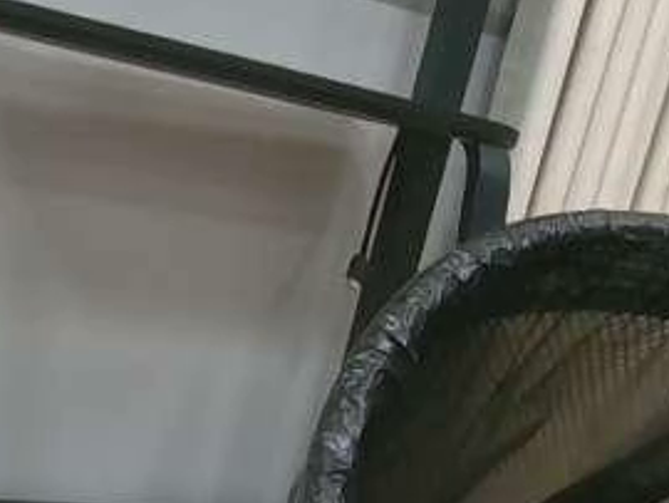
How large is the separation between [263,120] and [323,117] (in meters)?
0.071

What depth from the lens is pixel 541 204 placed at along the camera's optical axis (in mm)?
1078

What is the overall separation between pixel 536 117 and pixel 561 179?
0.238 ft

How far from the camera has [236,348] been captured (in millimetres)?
1133

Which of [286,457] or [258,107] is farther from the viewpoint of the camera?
[286,457]

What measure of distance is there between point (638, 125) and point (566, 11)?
5.96 inches

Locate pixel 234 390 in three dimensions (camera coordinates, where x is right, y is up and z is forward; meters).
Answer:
(-0.119, -0.165, 1.144)

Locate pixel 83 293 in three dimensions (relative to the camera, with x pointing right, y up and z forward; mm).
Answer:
(-274, -46, 1046)

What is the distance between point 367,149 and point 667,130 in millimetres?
330

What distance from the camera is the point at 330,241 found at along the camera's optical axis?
1152mm

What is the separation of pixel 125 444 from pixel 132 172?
315 mm

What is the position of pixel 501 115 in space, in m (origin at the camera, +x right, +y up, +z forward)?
(0.182, 0.148, 1.110)

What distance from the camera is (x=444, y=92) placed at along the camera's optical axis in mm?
1030

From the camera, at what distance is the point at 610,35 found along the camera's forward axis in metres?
1.063

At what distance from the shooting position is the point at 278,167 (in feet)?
3.625

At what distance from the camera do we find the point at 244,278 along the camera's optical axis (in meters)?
1.118

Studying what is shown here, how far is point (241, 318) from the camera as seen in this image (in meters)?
1.128

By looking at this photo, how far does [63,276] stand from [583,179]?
1.868ft

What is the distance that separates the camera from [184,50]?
72.5 centimetres
